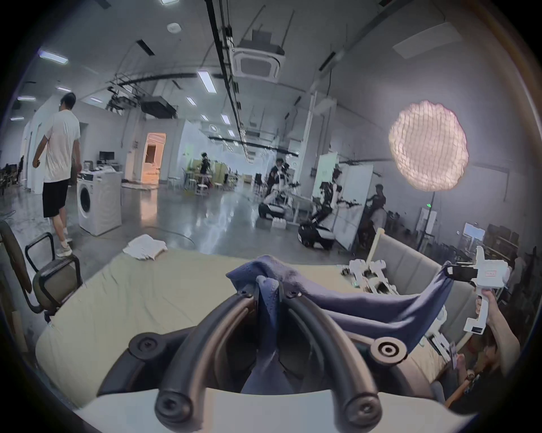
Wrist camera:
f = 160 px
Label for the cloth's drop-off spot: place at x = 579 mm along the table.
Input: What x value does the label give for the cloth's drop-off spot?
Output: The label gives an x value of 579 mm.
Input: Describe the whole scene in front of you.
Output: You are at a table with a pale yellowish top, with dark gripper parts in the foreground and a blue-grey cloth stretched out to a white gripper device on the right. Behind the table is a large, open indoor space with a shiny grey floor, ceiling lights and several people and machines. A big round glowing light shows at the upper right.
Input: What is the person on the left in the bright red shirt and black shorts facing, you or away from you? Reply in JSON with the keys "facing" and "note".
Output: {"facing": "away from you", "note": "The shirt is white, not red."}
Input: So how far away from us is the spot at pixel (388, 274) in this picture in m? No need to be exact. Leave out the unit.
Output: 1.0
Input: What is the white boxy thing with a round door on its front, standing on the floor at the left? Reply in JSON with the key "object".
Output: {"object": "front-loading washing machine"}
Input: Depth comparison between the spot at pixel (217, 217) and the folded white cloth at pixel (144, 247): which is farther?
Output: spot at pixel (217, 217)
